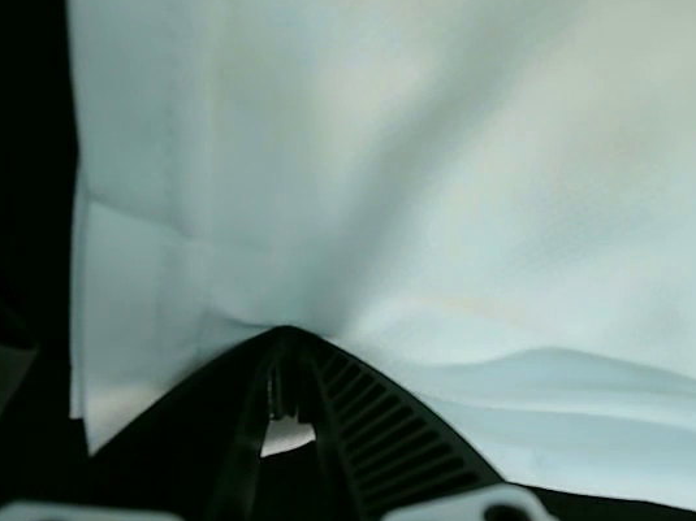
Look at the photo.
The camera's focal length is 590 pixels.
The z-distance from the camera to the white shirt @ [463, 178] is 140 mm.
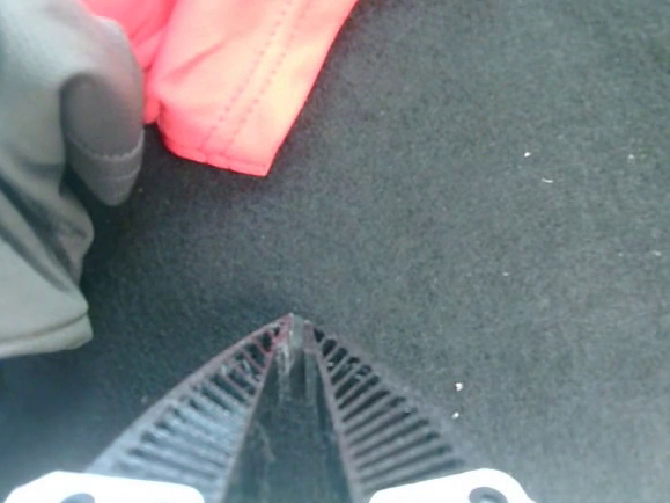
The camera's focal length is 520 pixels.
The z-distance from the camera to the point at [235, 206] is 171 mm.
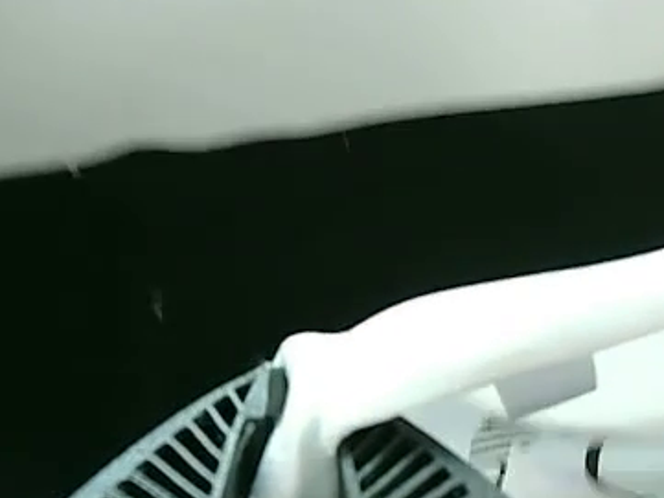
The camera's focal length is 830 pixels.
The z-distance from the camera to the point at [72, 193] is 578 mm.
